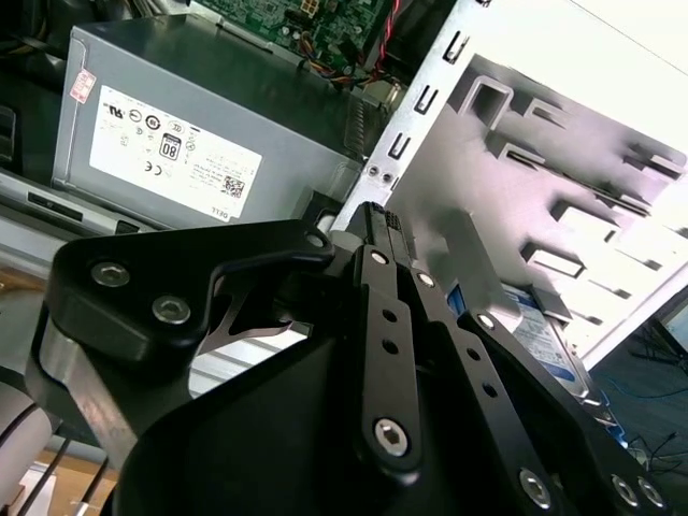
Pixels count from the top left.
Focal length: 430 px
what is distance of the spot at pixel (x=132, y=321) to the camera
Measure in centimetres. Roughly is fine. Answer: 7cm
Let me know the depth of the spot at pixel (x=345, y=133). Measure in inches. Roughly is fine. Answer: 9in
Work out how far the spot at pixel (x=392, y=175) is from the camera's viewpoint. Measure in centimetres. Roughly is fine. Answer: 19cm
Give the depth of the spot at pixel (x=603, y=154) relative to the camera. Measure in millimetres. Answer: 349mm
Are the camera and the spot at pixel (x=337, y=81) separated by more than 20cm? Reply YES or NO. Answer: YES
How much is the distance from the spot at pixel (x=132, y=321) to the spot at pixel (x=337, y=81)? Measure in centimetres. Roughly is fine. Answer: 28cm
